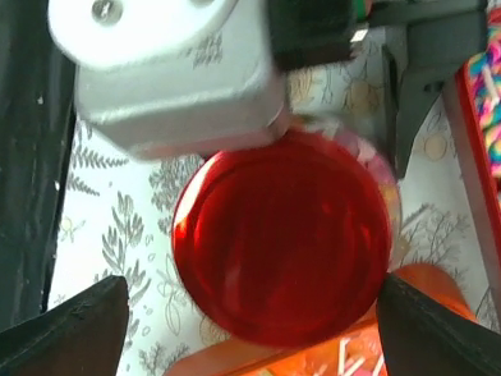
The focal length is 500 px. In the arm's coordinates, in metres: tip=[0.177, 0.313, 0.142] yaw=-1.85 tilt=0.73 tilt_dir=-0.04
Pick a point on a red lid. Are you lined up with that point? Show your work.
Red lid: at (283, 233)
Spot straight below the gripper: (251, 287)
Offset right in the picture ≈ 0.010 m
Offset up in the picture ≈ 0.019 m
Picture right, in the arm's axes = (cos(yaw), sin(yaw)) = (cos(-1.85), sin(-1.85)) = (-0.276, -0.961)
Picture up, in the arm's axes = (-sin(yaw), cos(yaw)) = (0.961, -0.276)
Move = offset right · picture right + offset up · picture up = 0.010 · (-0.276, -0.961) + 0.019 · (0.961, -0.276) = (0.015, -0.015) m
Target = tip + move = (0.177, 0.313) + (0.015, -0.015) = (0.192, 0.298) m
Length of the move = √(0.015² + (-0.015)²) = 0.021 m
Lined up (within 0.02 m)? 0.021 ≥ 0.02, so no
